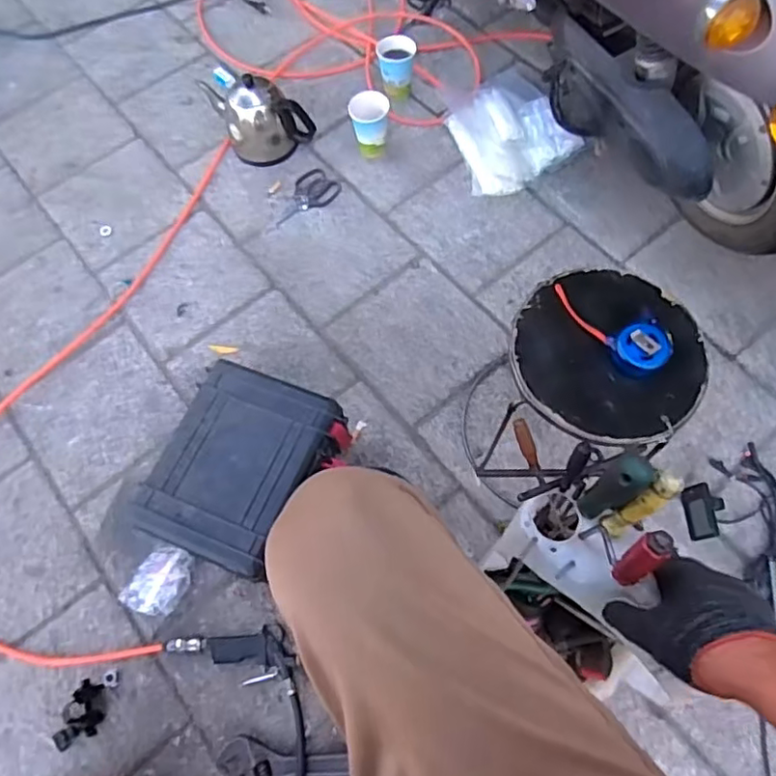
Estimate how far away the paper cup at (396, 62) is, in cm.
123.2
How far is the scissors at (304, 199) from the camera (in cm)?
118.5
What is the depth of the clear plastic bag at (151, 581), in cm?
89.4
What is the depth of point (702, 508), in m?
0.90
